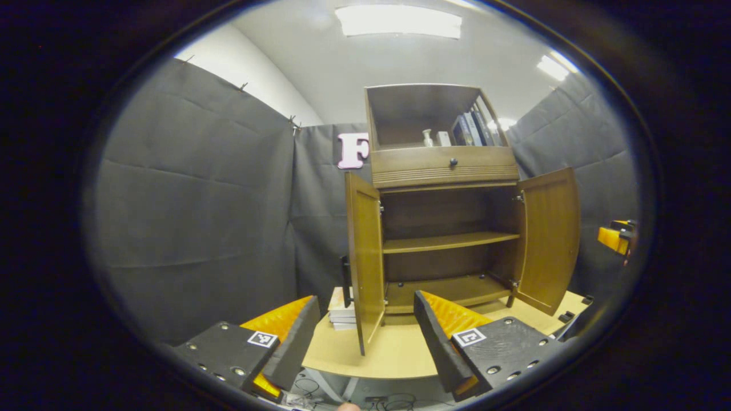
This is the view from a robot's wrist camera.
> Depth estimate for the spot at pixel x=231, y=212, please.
72.4 cm
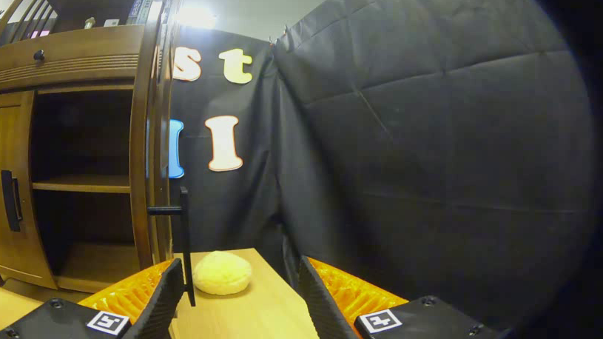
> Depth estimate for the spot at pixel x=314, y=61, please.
97.8 cm
